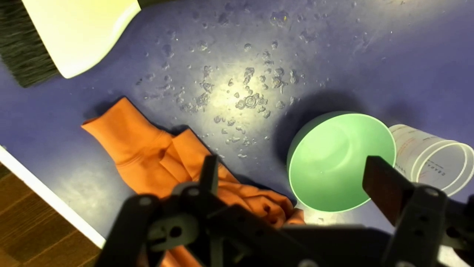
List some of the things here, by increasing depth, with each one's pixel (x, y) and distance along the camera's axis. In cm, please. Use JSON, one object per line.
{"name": "orange rubber glove", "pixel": [149, 159], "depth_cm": 40.5}
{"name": "clear plastic measuring cup", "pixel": [447, 165], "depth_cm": 41.4}
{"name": "green bowl", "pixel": [326, 158], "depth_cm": 46.9}

